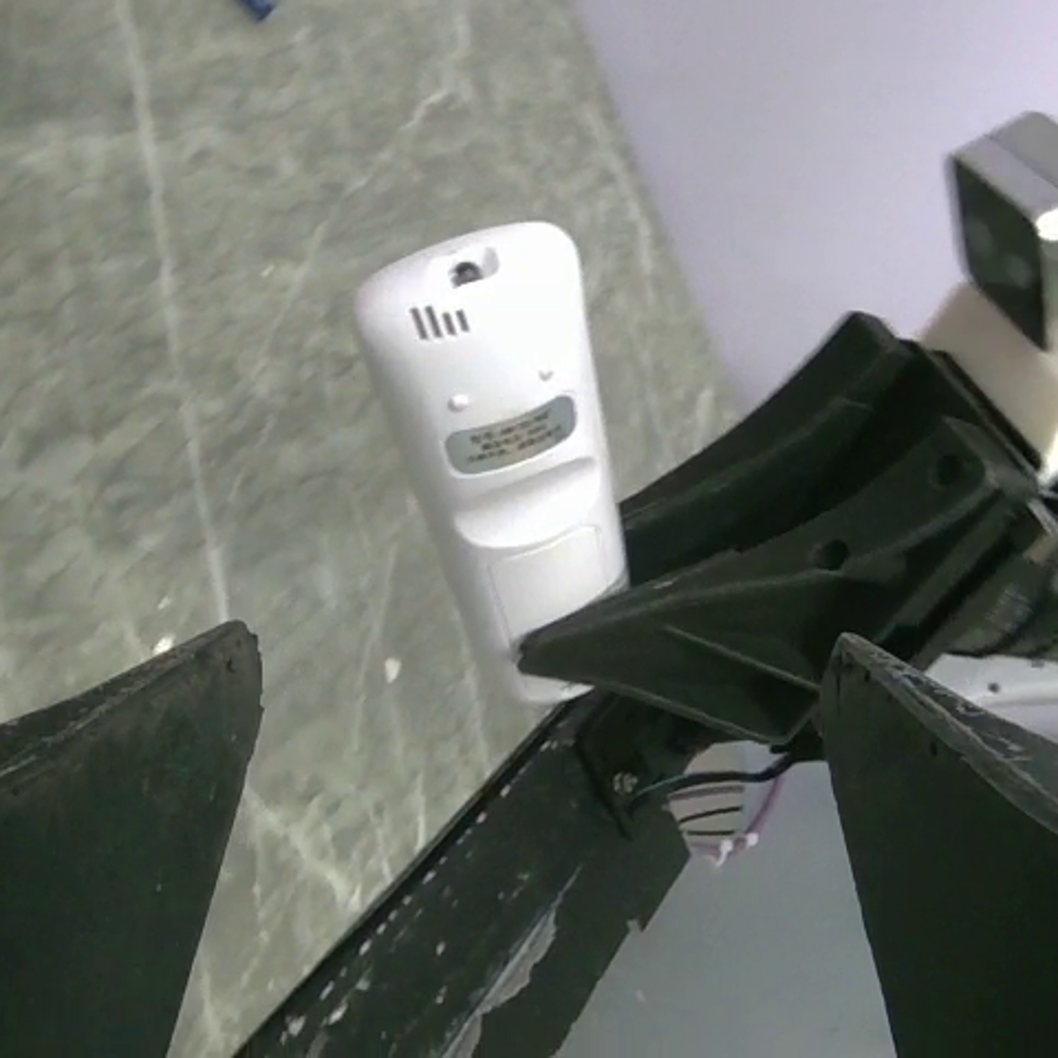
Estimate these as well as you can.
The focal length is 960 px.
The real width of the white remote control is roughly 4.3 centimeters.
